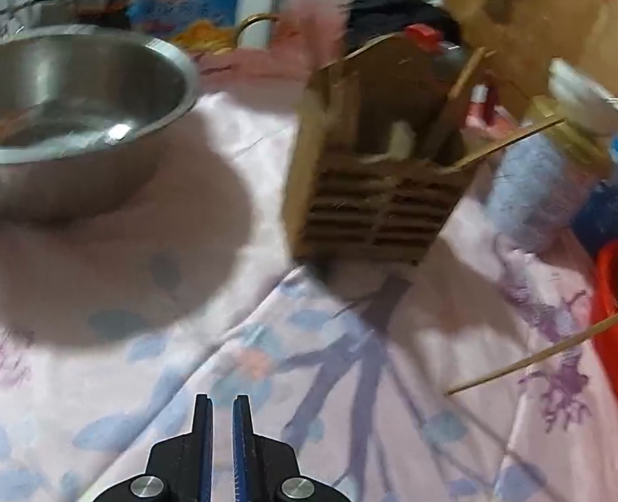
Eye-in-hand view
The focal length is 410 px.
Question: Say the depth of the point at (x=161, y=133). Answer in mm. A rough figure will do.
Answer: 301 mm.

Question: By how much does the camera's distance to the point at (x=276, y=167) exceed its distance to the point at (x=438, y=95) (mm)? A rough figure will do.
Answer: 127 mm.

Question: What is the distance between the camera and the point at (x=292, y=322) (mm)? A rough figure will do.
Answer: 324 mm.

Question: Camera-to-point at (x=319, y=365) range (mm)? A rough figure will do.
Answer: 305 mm.

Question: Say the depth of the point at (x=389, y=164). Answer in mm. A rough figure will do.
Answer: 302 mm.

